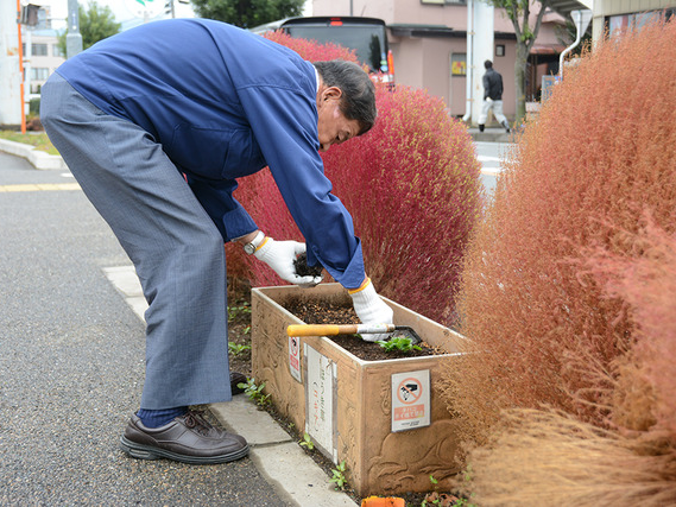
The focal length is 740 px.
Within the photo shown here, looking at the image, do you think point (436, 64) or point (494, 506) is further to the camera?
point (436, 64)

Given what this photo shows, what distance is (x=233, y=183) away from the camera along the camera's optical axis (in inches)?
107

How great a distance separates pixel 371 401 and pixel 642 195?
87cm

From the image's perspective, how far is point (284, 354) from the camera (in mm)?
2439

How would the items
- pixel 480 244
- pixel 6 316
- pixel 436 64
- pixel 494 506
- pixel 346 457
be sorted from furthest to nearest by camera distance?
1. pixel 436 64
2. pixel 6 316
3. pixel 346 457
4. pixel 480 244
5. pixel 494 506

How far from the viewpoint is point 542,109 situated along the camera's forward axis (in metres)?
1.66

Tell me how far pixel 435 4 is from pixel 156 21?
87.0ft

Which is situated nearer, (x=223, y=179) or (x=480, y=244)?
(x=480, y=244)

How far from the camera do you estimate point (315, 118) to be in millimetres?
2160

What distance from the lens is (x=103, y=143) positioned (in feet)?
7.05

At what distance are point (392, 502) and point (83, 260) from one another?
414 cm

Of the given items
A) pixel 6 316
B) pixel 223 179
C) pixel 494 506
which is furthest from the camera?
pixel 6 316

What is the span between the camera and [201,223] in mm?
2183

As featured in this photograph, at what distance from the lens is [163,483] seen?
2.12 m

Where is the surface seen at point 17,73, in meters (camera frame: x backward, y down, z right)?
(-18.42, -4.49, -7.98)

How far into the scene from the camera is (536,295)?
1.40 m

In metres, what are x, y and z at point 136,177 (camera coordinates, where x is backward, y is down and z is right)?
(-2.14, -0.22, -0.58)

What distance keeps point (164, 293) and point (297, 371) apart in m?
0.48

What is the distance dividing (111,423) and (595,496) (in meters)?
1.94

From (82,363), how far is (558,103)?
2.38 metres

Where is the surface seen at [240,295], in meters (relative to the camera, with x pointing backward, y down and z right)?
(-4.08, 0.23, -0.53)

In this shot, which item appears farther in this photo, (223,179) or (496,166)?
(496,166)

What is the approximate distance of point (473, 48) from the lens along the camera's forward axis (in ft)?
66.8
